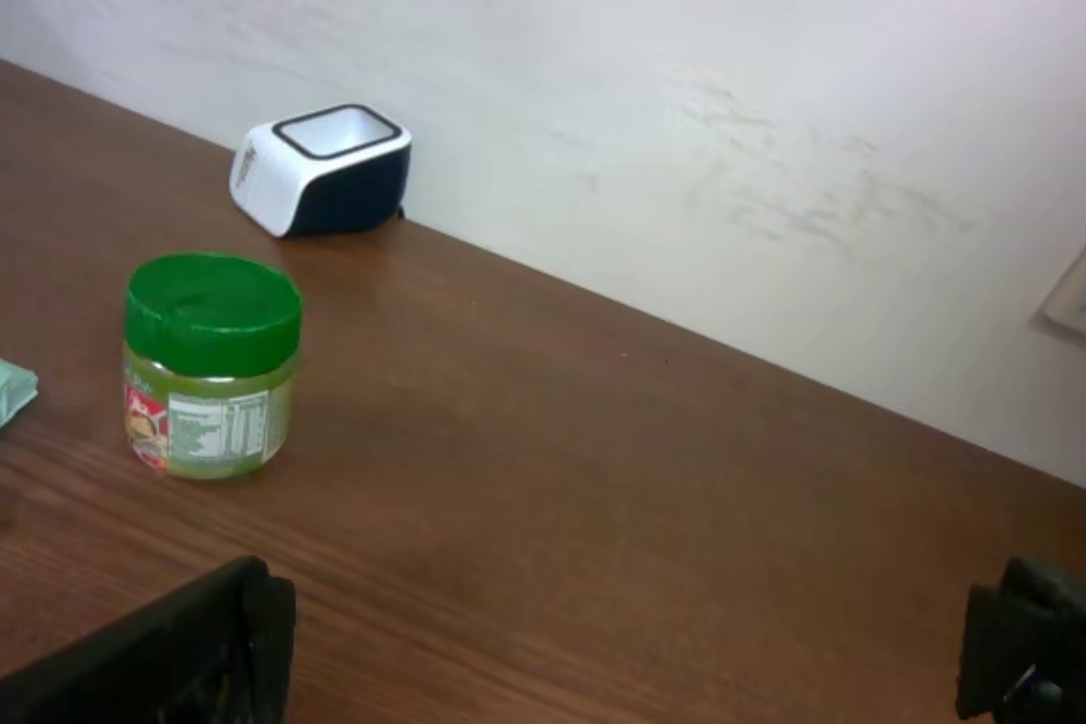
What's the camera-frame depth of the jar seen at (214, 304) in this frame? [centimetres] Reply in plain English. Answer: The jar seen at (214, 304) has a depth from the camera of 26.7 cm.
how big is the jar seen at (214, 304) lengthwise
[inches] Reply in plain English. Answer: Judging from the image, the jar seen at (214, 304) is about 4.0 in long.
